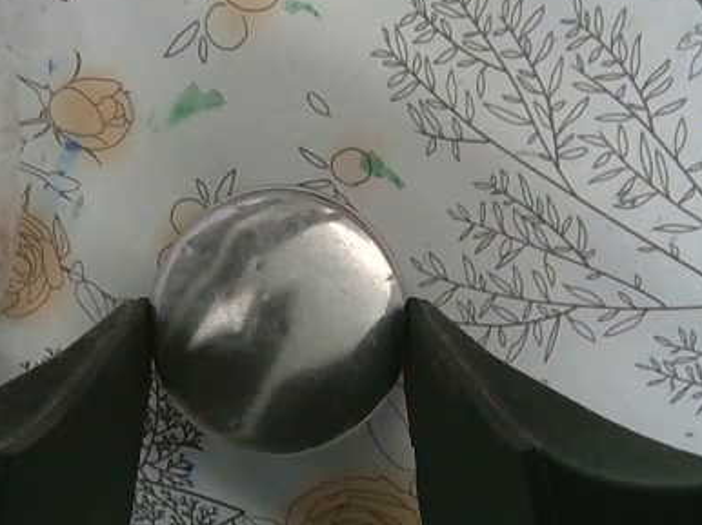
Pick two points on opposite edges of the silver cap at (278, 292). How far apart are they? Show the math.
Real size ≈ 5.3 cm
Endpoints: (278, 189), (278, 453)
Apparent size = 453 − 189 = 264 px
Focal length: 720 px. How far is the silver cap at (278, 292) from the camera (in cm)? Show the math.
Distance from the camera = focal length × real size ÷ apparent size = 720 × 5.3 ÷ 264 = 14.5 cm
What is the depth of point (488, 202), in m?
0.147
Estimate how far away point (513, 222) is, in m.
0.147
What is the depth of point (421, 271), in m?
0.151
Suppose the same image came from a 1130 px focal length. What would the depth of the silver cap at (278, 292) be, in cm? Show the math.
Distance from the camera = focal length × real size ÷ apparent size = 1130 × 5.3 ÷ 264 = 22.7 cm
